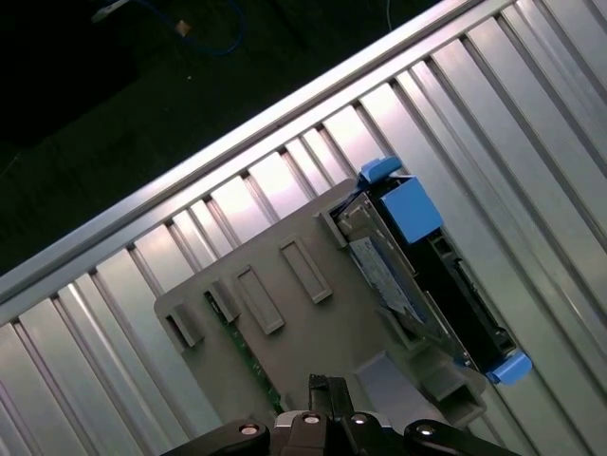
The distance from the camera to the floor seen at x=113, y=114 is 114.3 cm.
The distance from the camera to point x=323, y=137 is 33.8 cm.
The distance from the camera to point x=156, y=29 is 115.9 cm.
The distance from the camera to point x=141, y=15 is 116.0 cm.
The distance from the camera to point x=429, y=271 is 17.7 cm.
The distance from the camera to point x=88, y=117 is 114.1 cm.
